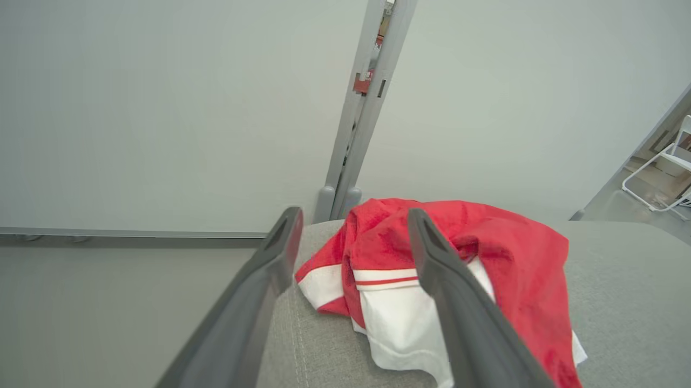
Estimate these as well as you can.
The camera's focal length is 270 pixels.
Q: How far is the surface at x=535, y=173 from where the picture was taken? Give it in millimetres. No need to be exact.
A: 798
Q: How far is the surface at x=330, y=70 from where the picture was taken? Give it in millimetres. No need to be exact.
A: 493
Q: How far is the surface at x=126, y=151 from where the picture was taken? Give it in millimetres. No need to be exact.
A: 486
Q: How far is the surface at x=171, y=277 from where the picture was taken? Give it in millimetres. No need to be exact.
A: 599
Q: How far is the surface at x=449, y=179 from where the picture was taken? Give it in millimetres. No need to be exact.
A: 730
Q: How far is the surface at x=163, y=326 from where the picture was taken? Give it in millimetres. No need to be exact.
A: 514
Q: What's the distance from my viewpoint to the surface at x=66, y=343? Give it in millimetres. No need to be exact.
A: 443
